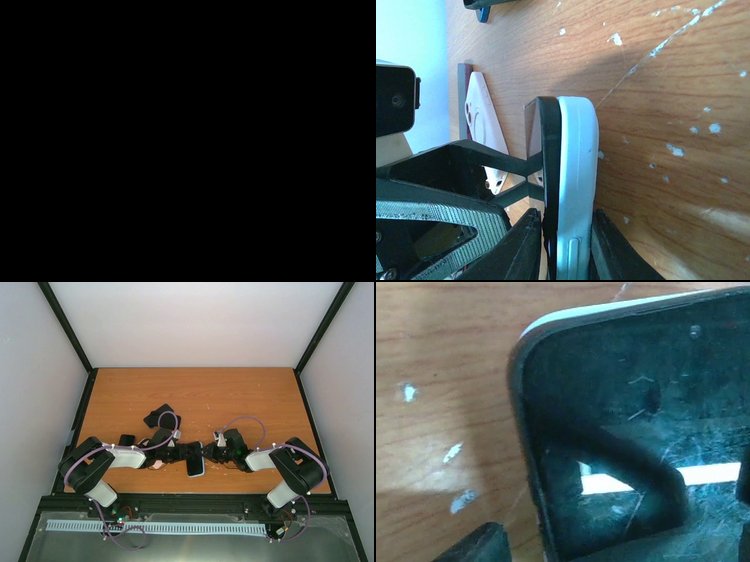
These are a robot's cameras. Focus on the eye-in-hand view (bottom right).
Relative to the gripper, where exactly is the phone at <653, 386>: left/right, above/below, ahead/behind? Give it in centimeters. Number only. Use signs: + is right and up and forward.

(+0.6, +3.6, +1.1)

